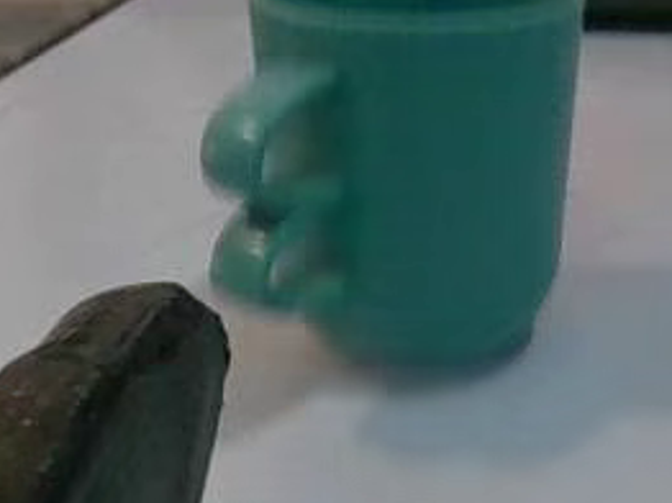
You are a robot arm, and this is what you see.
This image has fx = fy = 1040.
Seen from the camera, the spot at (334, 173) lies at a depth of 23 cm.
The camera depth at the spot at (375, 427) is 26 cm.
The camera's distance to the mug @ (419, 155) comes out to 23 cm.
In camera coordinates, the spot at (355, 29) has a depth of 22 cm.
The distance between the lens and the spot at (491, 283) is 25 cm.
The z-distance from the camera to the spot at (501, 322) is 26 cm.
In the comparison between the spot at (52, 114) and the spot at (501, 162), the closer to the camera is the spot at (501, 162).
